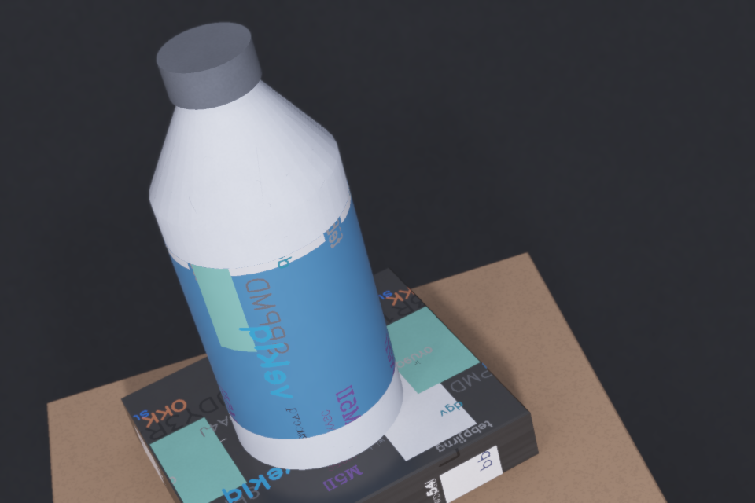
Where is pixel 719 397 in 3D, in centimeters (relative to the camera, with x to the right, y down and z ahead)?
(17.9, 7.6, 76.2)

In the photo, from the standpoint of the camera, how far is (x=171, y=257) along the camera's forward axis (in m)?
0.48

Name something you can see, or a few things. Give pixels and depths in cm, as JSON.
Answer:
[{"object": "bottle", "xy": [270, 258], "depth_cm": 45.6}]

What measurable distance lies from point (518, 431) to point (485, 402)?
1.6 centimetres

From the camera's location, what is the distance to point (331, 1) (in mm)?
1219

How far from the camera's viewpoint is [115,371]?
886 millimetres

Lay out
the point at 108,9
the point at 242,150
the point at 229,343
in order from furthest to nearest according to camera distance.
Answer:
the point at 108,9 → the point at 229,343 → the point at 242,150

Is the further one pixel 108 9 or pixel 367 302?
pixel 108 9

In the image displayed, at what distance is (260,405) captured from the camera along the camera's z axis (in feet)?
1.63

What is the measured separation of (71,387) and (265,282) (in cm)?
45.3

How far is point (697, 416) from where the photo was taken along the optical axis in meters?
0.75

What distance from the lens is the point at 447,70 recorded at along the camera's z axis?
1.09 metres

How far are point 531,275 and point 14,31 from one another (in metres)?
0.83

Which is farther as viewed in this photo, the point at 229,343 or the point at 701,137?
the point at 701,137

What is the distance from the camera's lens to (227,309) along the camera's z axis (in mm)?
470

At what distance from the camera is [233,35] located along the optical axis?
0.45 metres

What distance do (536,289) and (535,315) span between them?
1.6 cm

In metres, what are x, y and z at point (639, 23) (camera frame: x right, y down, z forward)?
(0.195, -0.170, 1.084)
